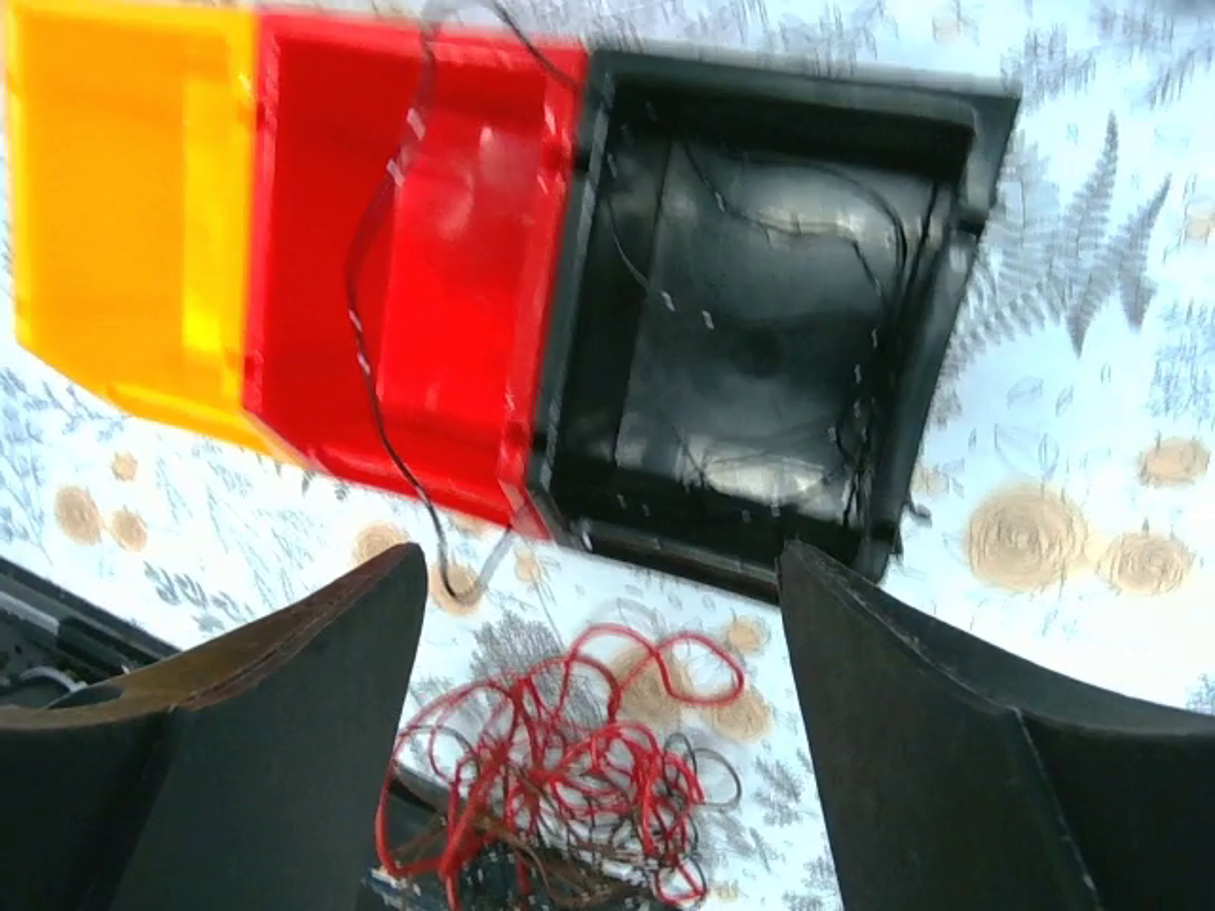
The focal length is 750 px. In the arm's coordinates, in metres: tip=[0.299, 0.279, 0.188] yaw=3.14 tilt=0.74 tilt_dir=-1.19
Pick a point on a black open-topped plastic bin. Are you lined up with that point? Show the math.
Black open-topped plastic bin: pixel (773, 226)
Where the gripper would land if lowered vertically: (740, 435)
Offset right in the image ≈ 0.011 m
Offset up in the image ≈ 0.082 m
Image right, in the arm's axes = (cos(yaw), sin(yaw)) = (cos(3.14), sin(3.14)) = (-1.000, 0.002)
Image up, in the arm's axes = (-sin(yaw), cos(yaw)) = (-0.002, -1.000)
Move = offset right * image right + offset up * image up = 0.011 * (-1.000, 0.002) + 0.082 * (-0.002, -1.000) = (-0.011, -0.082) m
Target = tip + move = (0.299, 0.279) + (-0.011, -0.082) = (0.288, 0.197) m
Distance to move = sqrt((-0.011)^2 + (-0.082)^2) = 0.083 m
Lined up (within 0.02 m)? 0.083 >= 0.02, so no
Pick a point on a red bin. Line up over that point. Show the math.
Red bin: pixel (458, 274)
Where the gripper would land if lowered vertically: (740, 435)
Offset right in the image ≈ -0.125 m
Offset up in the image ≈ 0.067 m
Image right, in the arm's axes = (cos(yaw), sin(yaw)) = (cos(3.14), sin(3.14)) = (-1.000, 0.002)
Image up, in the arm's axes = (-sin(yaw), cos(yaw)) = (-0.002, -1.000)
Move = offset right * image right + offset up * image up = -0.125 * (-1.000, 0.002) + 0.067 * (-0.002, -1.000) = (0.125, -0.067) m
Target = tip + move = (0.299, 0.279) + (0.125, -0.067) = (0.424, 0.212) m
Distance to move = sqrt(0.125^2 + (-0.067)^2) = 0.142 m
Lined up already (within 0.02 m)? 0.142 >= 0.02, so no
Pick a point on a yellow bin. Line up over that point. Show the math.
Yellow bin: pixel (133, 103)
Where the gripper would land if lowered vertically: (740, 435)
Offset right in the image ≈ -0.267 m
Offset up in the image ≈ 0.142 m
Image right, in the arm's axes = (cos(yaw), sin(yaw)) = (cos(3.14), sin(3.14)) = (-1.000, 0.002)
Image up, in the arm's axes = (-sin(yaw), cos(yaw)) = (-0.002, -1.000)
Move = offset right * image right + offset up * image up = -0.267 * (-1.000, 0.002) + 0.142 * (-0.002, -1.000) = (0.267, -0.143) m
Target = tip + move = (0.299, 0.279) + (0.267, -0.143) = (0.566, 0.136) m
Distance to move = sqrt(0.267^2 + (-0.143)^2) = 0.303 m
Lined up already (within 0.02 m)? 0.303 >= 0.02, so no
